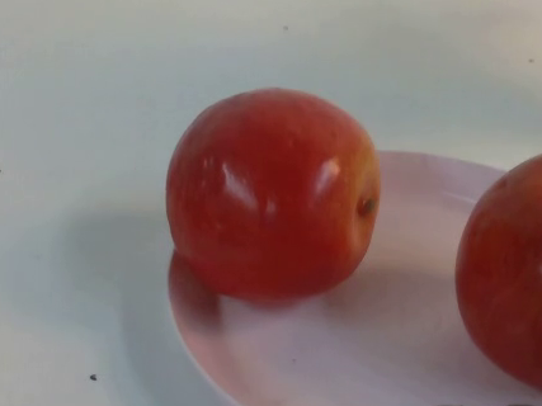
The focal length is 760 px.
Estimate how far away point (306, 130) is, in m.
0.25
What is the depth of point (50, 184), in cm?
37.2
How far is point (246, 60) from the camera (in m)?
0.47
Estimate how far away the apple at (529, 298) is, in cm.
25.2
